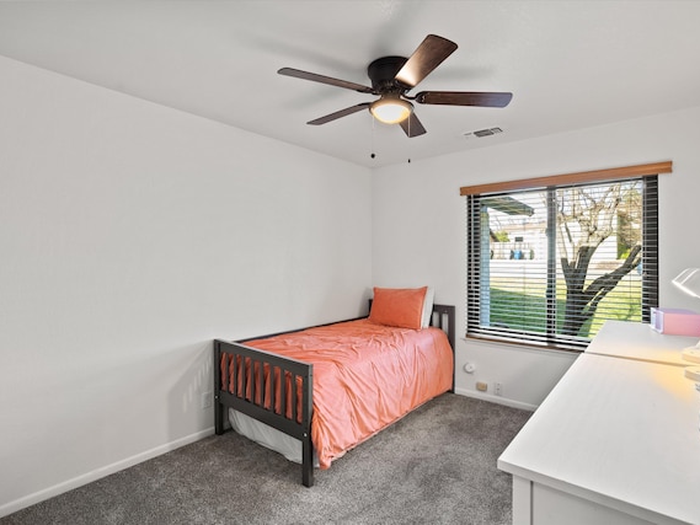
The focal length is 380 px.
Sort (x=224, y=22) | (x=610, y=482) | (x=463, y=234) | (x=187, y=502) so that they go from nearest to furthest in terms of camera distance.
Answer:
(x=610, y=482), (x=224, y=22), (x=187, y=502), (x=463, y=234)

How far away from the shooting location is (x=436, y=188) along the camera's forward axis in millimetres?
3900

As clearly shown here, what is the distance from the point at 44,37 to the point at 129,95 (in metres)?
0.62

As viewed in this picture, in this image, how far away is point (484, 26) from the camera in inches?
68.4

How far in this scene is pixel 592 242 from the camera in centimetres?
310

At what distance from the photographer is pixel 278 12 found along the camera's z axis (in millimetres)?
1653

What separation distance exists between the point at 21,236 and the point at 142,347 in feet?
3.03

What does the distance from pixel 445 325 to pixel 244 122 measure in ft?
8.54

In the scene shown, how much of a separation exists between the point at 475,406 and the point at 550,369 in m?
0.71

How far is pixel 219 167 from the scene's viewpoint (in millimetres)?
2964

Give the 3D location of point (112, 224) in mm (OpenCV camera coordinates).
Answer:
(-1477, -238, 2402)

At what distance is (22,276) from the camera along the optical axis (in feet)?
6.80

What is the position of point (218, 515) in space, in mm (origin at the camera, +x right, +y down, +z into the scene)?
(-677, 1304, 1984)

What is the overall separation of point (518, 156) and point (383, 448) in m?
2.66

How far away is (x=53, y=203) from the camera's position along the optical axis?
85.6 inches

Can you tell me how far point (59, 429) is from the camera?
218 cm

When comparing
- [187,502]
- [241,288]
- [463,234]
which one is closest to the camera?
[187,502]

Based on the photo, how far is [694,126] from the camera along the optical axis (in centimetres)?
266

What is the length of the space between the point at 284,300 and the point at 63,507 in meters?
1.94

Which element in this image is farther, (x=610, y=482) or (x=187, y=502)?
(x=187, y=502)

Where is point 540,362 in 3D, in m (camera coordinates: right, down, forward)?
(1.64, 0.85, 3.29)

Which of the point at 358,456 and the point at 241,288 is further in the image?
the point at 241,288

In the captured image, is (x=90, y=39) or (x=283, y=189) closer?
(x=90, y=39)
